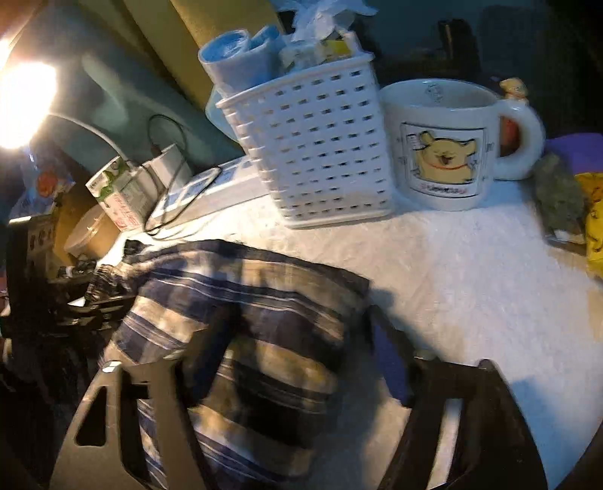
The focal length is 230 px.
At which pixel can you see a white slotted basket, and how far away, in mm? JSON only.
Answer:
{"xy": [320, 151], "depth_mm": 138}

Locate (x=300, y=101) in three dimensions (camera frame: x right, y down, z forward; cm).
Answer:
(0.2, -8.3, 11.4)

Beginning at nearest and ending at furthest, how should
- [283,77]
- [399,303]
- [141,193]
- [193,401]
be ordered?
1. [193,401]
2. [283,77]
3. [399,303]
4. [141,193]

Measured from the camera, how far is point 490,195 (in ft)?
0.464

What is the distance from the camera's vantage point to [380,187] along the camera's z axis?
0.153 metres

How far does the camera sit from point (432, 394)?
0.174 feet

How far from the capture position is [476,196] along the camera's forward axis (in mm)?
133

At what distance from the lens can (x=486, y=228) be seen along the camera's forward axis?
0.128 meters

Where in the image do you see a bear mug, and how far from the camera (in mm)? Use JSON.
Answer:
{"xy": [441, 143], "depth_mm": 115}

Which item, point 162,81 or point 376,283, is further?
point 162,81

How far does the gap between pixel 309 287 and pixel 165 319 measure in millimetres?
88

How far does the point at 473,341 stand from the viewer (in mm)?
92

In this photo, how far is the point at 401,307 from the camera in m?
0.122

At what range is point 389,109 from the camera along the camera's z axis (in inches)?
4.87

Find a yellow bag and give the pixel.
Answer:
[596, 225]

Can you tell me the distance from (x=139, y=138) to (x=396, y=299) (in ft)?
1.146

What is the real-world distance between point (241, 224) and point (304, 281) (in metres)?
0.132

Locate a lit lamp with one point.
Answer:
(22,105)

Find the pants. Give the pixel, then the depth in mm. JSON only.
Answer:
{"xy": [264, 301], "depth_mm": 111}

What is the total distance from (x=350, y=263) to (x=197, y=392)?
0.122 metres

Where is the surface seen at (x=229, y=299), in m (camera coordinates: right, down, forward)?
(-0.035, 0.027, 0.115)

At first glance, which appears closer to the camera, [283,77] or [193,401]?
[193,401]
